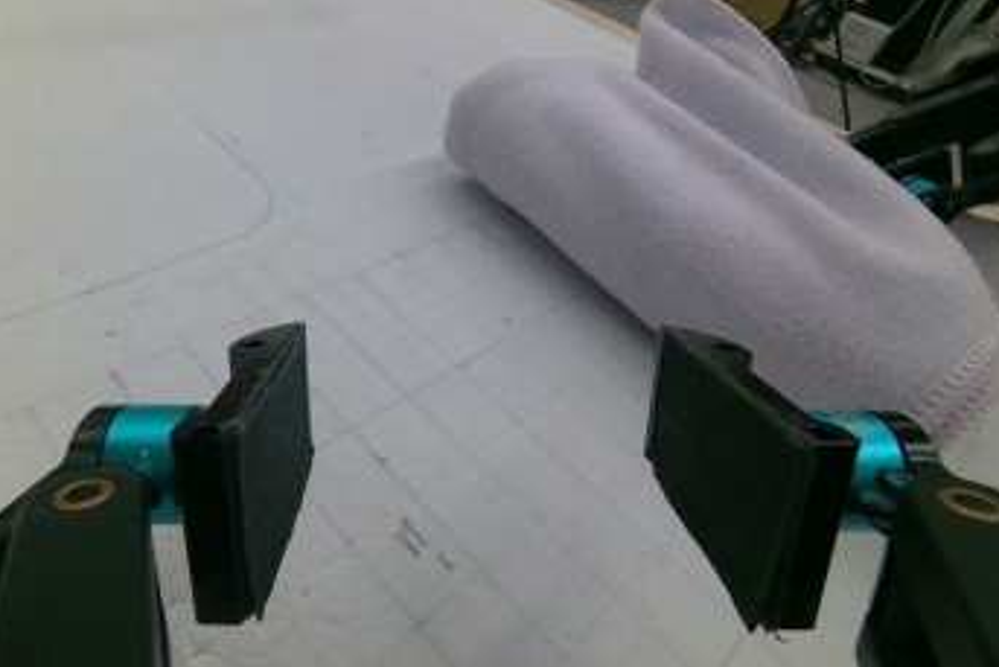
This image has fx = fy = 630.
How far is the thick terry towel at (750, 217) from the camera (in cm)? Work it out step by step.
Physical size ≈ 16.7 cm
Edge pixels: (565, 62), (982, 412)
Size in pixels = √((982 − 565)² + (412 − 62)²) = 544 px
Distance from the camera = focal length × physical size / size in pixels = 630 × 16.7 / 544 = 19.3 cm
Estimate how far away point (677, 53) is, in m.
0.225
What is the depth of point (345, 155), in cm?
25.7
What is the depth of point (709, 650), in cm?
13.7
